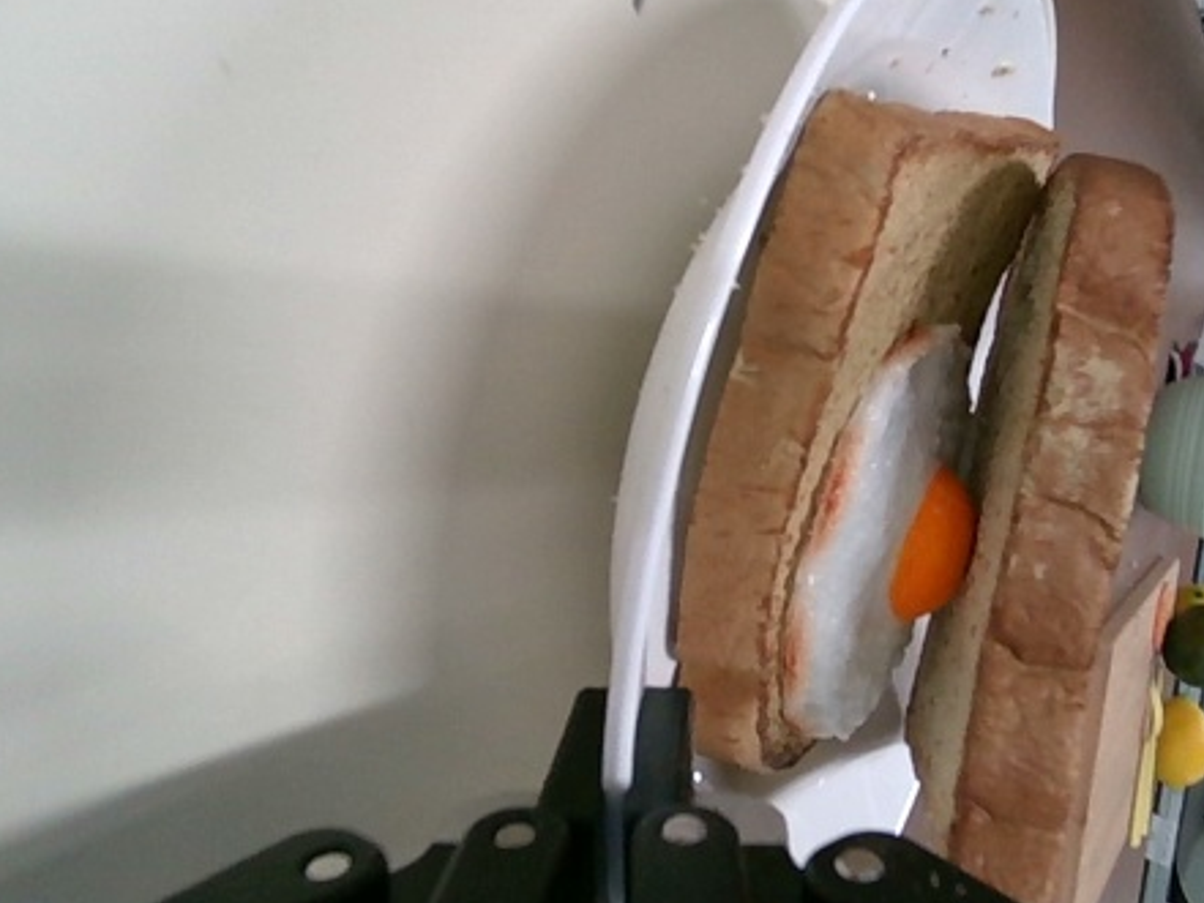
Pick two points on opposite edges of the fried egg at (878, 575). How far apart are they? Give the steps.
True span ≈ 8.3 cm
Edge pixels: (829, 737), (955, 328)
Span in pixels = √((955 − 829)² + (737 − 328)²) = 428 px
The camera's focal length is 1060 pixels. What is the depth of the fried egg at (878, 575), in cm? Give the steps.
Depth = focal length × true span ÷ span in pixels = 1060 × 8.3 ÷ 428 = 20.6 cm
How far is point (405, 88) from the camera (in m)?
0.15
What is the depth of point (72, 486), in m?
0.12
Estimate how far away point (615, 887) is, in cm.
13.7
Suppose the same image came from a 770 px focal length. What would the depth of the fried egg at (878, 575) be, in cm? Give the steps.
Depth = focal length × true span ÷ span in pixels = 770 × 8.3 ÷ 428 = 14.9 cm
